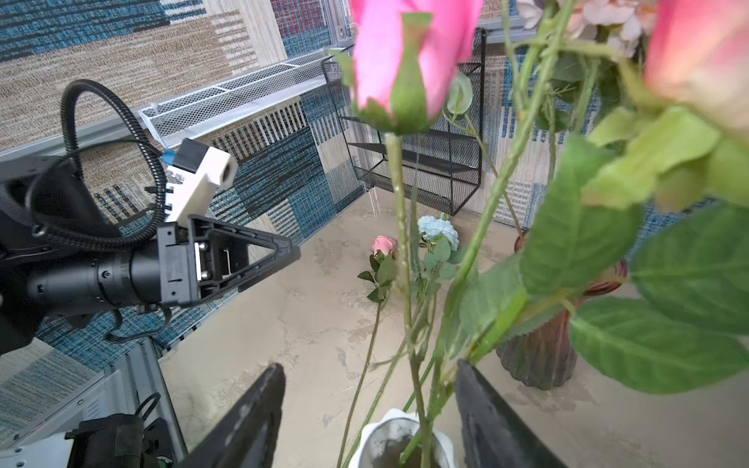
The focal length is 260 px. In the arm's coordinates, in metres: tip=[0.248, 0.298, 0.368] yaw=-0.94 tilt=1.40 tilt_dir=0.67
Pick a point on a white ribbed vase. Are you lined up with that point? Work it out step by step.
White ribbed vase: at (389, 418)
Spot straight below the gripper: below the image
Offset right in the image: about -0.010 m
Offset up in the image: about 0.030 m
Image right, in the arm's axes = (cos(yaw), sin(yaw)) = (cos(-0.94), sin(-0.94)) = (0.590, -0.808)
Image up, in the arm's axes = (-sin(yaw), cos(yaw)) = (0.808, 0.590)
Move = offset right * image right + offset up * image up = -0.010 * (0.590, -0.808) + 0.030 * (0.808, 0.590) = (0.018, 0.026) m
Goal = tip + move = (0.248, 0.298) + (0.018, 0.026) = (0.266, 0.324) m
Length of the move = sqrt(0.018^2 + 0.026^2) = 0.032 m
Lined up (within 0.02 m)? 0.032 >= 0.02, so no
